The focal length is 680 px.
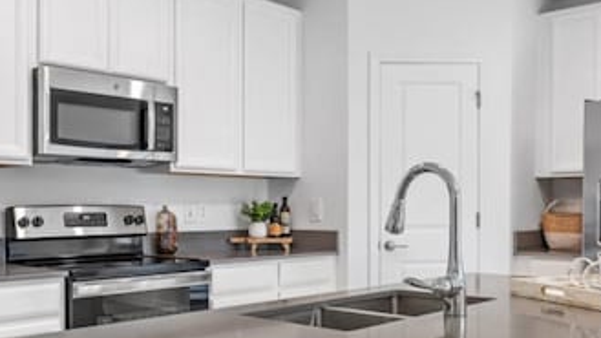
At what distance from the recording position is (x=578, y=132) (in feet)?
13.5

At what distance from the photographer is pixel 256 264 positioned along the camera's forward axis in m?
3.62

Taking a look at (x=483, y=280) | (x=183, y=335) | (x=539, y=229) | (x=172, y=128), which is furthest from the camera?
(x=539, y=229)

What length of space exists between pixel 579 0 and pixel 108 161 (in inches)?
126

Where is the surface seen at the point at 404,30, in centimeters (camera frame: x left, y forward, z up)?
(-63, 411, 83)

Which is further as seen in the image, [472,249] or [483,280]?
[472,249]

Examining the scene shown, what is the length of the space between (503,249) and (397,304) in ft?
6.91

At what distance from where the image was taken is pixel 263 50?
4.11m

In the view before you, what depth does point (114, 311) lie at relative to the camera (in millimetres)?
2928

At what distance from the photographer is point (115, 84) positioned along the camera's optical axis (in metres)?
3.33

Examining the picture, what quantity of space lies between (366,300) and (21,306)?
1.46 meters

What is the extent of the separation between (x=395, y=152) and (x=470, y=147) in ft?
1.47

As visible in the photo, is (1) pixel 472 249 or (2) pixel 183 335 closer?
(2) pixel 183 335

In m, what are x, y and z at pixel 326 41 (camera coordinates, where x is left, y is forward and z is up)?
(-0.16, 4.22, 0.78)

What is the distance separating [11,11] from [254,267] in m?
1.67

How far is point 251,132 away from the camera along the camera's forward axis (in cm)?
402

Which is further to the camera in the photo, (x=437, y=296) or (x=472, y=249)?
(x=472, y=249)

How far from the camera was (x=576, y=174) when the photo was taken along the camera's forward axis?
4098 millimetres

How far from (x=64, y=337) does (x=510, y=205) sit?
3.17m

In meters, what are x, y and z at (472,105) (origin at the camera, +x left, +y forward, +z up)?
(-1.03, 4.07, 0.38)

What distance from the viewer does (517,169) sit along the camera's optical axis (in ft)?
13.5

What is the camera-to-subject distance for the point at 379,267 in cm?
401

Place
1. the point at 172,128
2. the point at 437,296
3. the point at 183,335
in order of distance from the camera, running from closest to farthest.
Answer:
the point at 183,335 < the point at 437,296 < the point at 172,128
